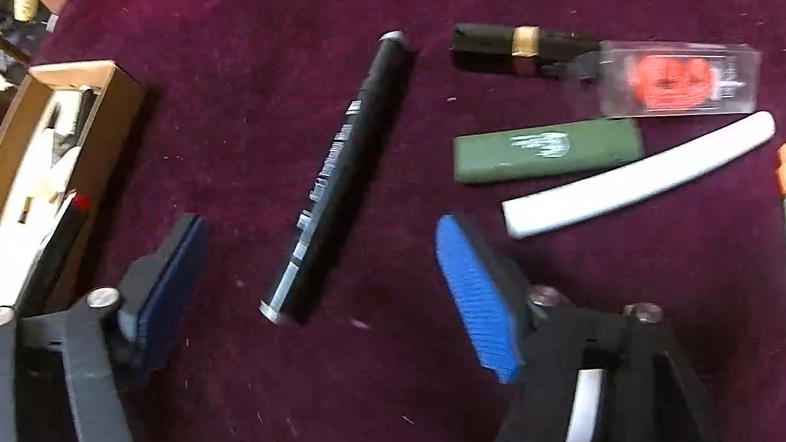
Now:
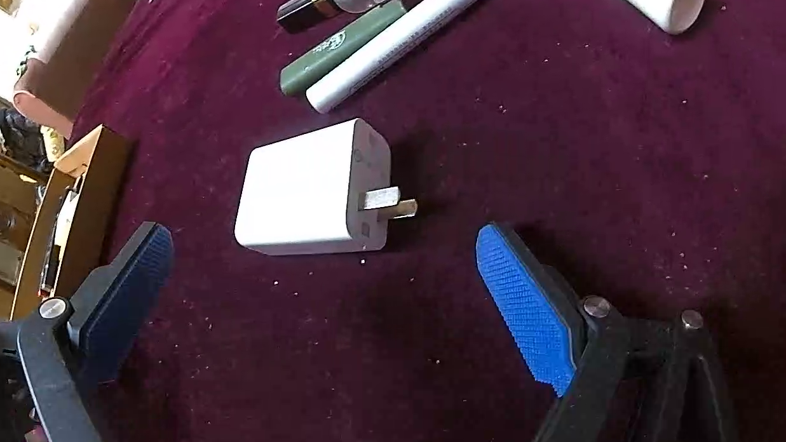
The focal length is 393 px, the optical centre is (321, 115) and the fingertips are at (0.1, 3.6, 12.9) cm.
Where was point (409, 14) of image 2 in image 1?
[647, 163]
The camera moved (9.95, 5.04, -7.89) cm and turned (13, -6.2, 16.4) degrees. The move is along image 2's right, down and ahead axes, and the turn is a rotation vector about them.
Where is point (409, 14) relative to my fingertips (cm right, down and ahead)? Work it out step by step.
Same point in image 1: (647, 163)
Lens distortion: too large to triangulate
Depth ≈ 17.3 cm
Right of the camera ≈ 4.0 cm
Down from the camera ≈ -4.6 cm
Offset = (right, down, depth) - fingertips = (4.0, -4.6, 17.3) - (0.1, 3.6, 12.9) = (3.9, -8.2, 4.4) cm
Would closing now pinch that exact spot? no
